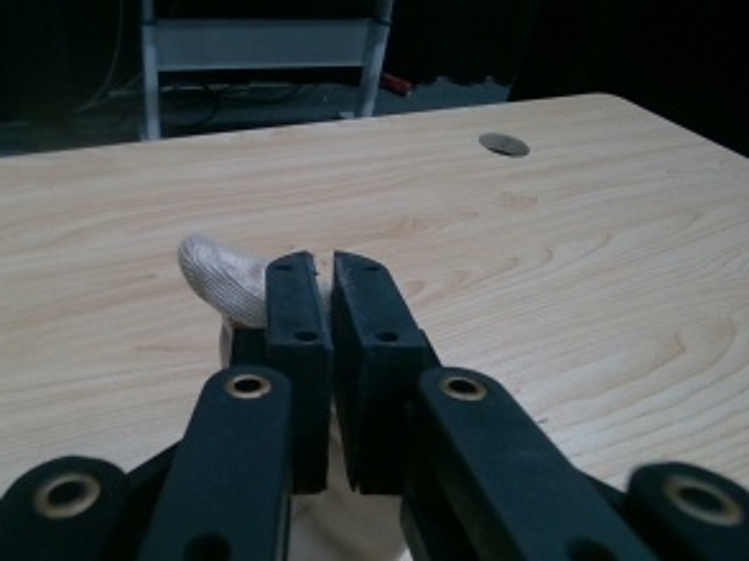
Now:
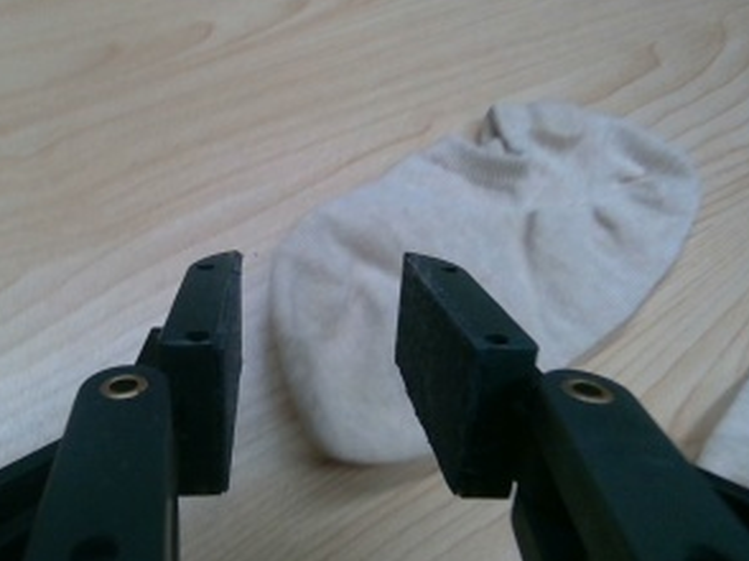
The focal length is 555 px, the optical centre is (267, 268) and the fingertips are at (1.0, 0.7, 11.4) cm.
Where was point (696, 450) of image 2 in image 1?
out of view
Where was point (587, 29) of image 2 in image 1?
[628, 317]
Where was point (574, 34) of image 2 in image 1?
[618, 321]
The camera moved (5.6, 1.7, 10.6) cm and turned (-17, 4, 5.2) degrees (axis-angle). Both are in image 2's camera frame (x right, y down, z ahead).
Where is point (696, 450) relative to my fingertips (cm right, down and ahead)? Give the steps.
In image 1: out of view, so can't triangulate
Depth: about 14.9 cm
Right of the camera: about 11.7 cm
Down from the camera: about 4.9 cm
Offset = (right, down, depth) - fingertips = (11.7, 4.9, 14.9) - (1.0, 0.7, 11.4) = (10.7, 4.2, 3.5) cm
Would closing now pinch that exact spot? no
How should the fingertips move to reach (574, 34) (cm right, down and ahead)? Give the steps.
In image 1: (618, 321)
Lens distortion: small
Corrected for the turn = (618, 321) rotated by (17, -4, -5.2) degrees = (569, 126)
Disparity in y = 126 - 34 = 92 px
Pixels from centre = 126 - 268 = -142 px
Depth = (focal length * move down - pixels from centre * move ahead) / disparity = (555 * 1.7 - (-142) * 10.6) / 92 = (943.5 - (-1505.2)) / 92 = 2448.7 / 92 = 26.6 cm
Right of the camera: about 14.9 cm
Down from the camera: about -11.3 cm
Offset = (right, down, depth) - fingertips = (14.9, -11.3, 26.6) - (1.0, 0.7, 11.4) = (13.9, -12.0, 15.2) cm
Would closing now pinch that exact spot? no
